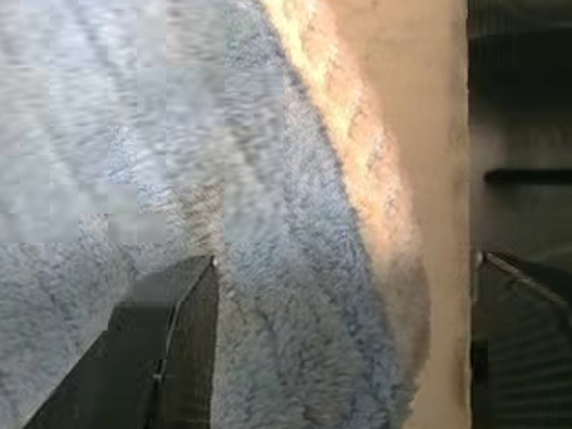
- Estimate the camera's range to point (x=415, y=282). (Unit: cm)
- 10.5 cm.
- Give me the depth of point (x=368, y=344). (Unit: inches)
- 4.0 in.
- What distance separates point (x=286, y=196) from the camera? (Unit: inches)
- 4.0 in.
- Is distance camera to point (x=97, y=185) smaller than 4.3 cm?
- No.
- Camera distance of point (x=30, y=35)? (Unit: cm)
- 10.3 cm.
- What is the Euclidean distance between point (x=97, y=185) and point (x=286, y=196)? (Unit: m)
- 0.027 m.
